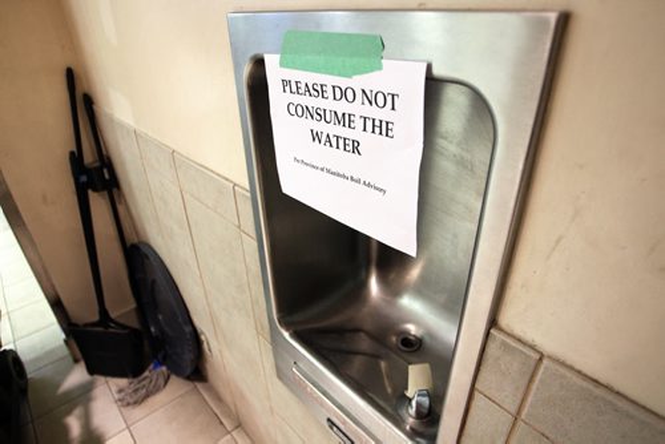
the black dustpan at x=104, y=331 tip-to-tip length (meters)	1.0
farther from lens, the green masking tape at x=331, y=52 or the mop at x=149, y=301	mop
